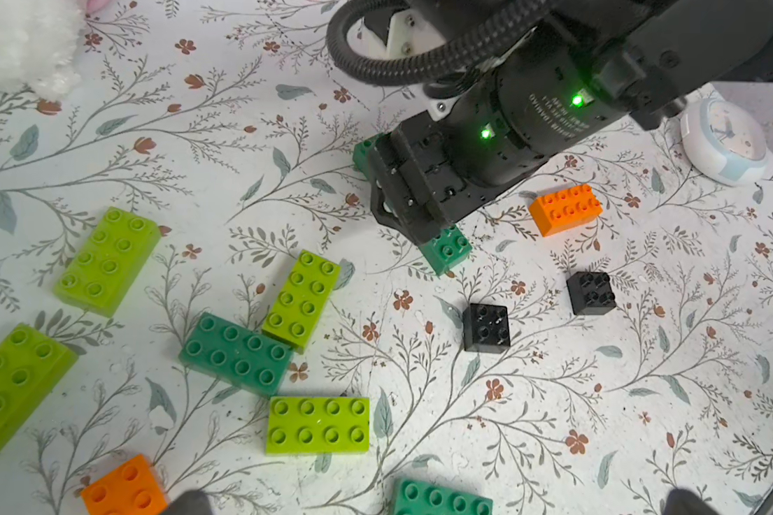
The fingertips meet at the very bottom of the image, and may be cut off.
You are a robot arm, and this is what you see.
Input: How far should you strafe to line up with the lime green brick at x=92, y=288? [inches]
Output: 8.7in left
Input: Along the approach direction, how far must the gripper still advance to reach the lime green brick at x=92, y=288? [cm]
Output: 19.2cm
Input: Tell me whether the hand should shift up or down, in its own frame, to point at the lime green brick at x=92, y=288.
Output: down
